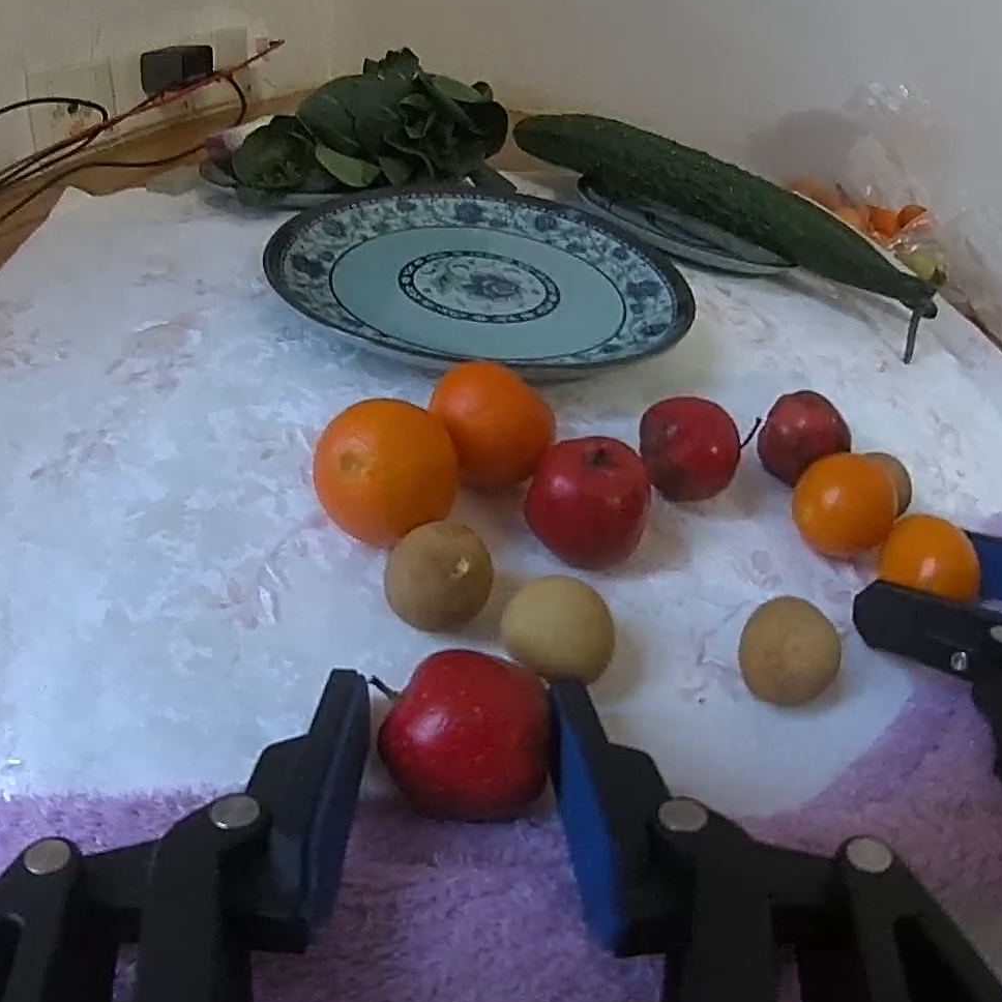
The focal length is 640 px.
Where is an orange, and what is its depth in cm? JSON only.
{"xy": [387, 471], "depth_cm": 13.9}
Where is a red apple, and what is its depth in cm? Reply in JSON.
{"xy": [589, 490], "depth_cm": 14.4}
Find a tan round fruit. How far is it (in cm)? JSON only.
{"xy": [790, 644], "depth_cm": 12.4}
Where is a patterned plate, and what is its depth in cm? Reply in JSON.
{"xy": [422, 274], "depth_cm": 25.5}
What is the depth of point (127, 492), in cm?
16.3
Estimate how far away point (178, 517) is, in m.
0.159
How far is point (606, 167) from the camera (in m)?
0.331
